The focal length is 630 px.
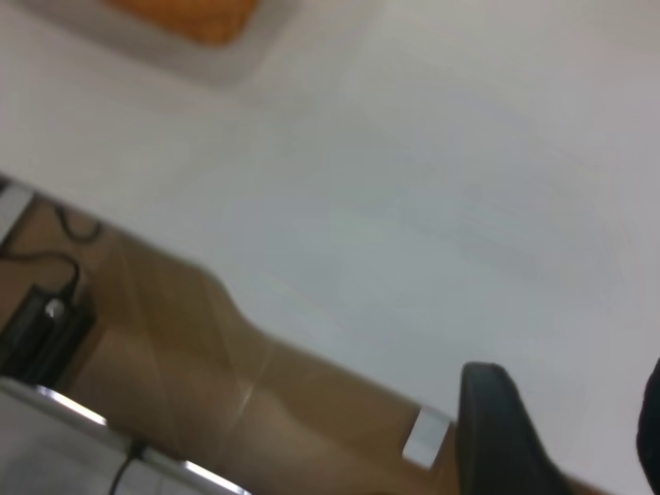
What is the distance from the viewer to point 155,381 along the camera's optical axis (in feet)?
4.419

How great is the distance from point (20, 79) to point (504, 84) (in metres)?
0.385

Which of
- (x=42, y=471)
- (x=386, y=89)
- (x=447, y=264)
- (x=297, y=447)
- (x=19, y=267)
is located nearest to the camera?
(x=447, y=264)

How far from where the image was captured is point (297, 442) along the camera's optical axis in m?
1.311

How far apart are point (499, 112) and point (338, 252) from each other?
174 millimetres

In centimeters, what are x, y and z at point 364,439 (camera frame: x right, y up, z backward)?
(8.3, -39.2, -131.5)

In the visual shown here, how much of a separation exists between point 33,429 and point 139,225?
911mm

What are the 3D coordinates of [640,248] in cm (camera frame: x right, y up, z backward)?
(23.4, 0.3, -46.9)

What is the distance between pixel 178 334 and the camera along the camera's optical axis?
1375 mm

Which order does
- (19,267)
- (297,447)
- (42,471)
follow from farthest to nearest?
(19,267) > (297,447) > (42,471)

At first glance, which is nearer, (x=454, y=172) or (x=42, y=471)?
(x=454, y=172)

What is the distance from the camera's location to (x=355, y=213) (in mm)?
471

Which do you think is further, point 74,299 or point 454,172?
point 74,299

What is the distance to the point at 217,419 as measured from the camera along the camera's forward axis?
1.323 metres

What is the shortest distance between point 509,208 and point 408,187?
0.078 meters

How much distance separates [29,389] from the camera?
1.272 metres

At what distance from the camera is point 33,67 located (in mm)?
502

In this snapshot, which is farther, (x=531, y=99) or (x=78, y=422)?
(x=78, y=422)

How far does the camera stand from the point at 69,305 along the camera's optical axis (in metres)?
1.362

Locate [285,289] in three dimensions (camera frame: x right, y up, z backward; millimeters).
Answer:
(-28, -26, -452)

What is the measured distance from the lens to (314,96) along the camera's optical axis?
1.645 ft

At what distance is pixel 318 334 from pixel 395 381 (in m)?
0.062

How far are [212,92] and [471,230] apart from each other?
22.9 centimetres
